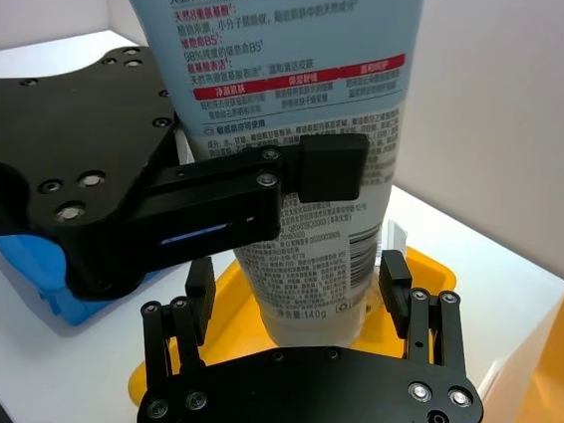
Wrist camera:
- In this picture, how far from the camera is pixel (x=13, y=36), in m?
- 0.74 m from the camera.
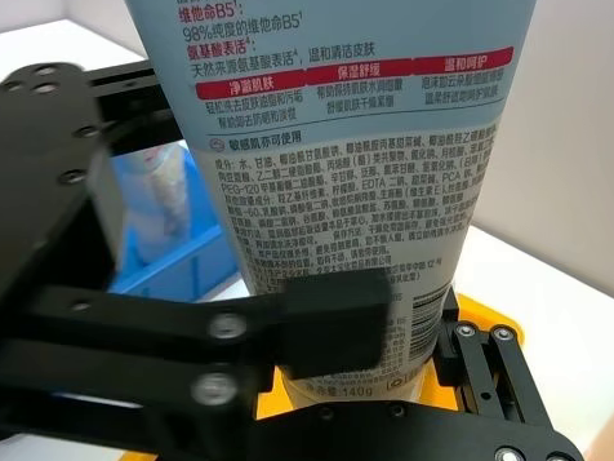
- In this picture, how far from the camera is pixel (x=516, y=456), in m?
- 0.11 m from the camera.
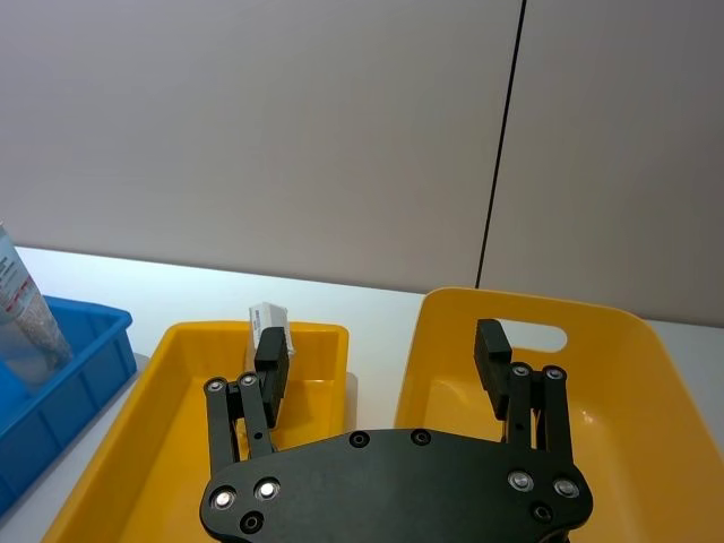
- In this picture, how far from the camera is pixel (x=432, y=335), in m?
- 0.45 m from the camera.
